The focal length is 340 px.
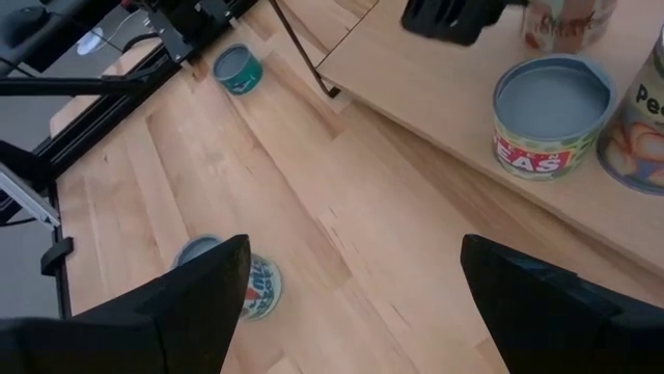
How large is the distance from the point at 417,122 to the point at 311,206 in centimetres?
13.9

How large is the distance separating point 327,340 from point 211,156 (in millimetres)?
285

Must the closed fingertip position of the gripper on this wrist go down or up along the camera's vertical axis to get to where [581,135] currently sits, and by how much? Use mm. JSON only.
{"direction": "up", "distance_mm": 50}

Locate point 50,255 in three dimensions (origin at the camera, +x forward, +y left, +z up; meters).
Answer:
(0.489, 0.410, -0.095)

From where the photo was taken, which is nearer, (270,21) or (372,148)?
(372,148)

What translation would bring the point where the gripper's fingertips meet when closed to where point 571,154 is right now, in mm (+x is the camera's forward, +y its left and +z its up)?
(103, -142, 41)

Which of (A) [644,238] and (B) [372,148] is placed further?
(B) [372,148]

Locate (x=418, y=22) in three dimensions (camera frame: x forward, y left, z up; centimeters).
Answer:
(22.0, -5.8, 11.0)

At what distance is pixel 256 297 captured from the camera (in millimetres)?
302

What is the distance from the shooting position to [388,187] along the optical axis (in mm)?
337

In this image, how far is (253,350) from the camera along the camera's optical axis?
321 millimetres

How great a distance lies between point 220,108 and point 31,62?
591mm

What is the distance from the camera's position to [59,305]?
45.0 centimetres

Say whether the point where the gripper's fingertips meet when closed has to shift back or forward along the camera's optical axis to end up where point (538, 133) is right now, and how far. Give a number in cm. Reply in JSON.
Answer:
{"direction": "forward", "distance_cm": 9.9}

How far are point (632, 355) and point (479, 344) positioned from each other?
0.757 feet

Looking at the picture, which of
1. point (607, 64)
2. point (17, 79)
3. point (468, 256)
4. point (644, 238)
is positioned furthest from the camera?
point (17, 79)

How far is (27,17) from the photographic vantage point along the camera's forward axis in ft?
2.397

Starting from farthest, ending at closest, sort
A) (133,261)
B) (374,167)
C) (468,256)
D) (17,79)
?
(17,79)
(133,261)
(374,167)
(468,256)

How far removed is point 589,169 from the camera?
23.6cm

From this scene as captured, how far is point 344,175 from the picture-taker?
0.362 meters

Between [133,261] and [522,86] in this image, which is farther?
[133,261]

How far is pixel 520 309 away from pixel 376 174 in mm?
272

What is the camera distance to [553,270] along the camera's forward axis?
0.257ft

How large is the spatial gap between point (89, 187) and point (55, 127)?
21.8 centimetres

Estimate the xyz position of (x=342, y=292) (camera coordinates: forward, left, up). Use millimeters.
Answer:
(312, -12, -94)

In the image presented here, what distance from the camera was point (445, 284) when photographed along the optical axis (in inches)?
11.10

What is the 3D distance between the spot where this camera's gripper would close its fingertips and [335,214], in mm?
238
